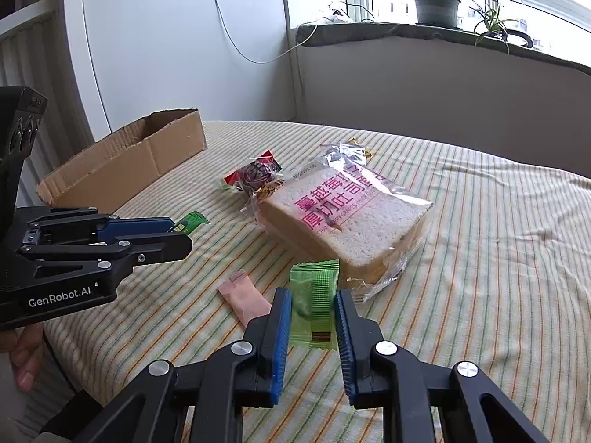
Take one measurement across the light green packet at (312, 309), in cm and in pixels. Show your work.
Real span: about 4.1 cm
Endpoints: (312, 347), (314, 263)
Span in the image = sqrt((314 - 312)^2 + (347 - 263)^2) = 84 px
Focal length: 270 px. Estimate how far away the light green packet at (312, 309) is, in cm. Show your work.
Distance from the camera = focal length * real span / span in the image = 270 * 4.1 / 84 = 13.2 cm
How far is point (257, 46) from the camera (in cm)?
61.6
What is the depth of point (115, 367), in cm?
12.3
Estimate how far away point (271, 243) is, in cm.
20.5
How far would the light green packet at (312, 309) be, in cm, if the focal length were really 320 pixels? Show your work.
Distance from the camera = focal length * real span / span in the image = 320 * 4.1 / 84 = 15.6 cm
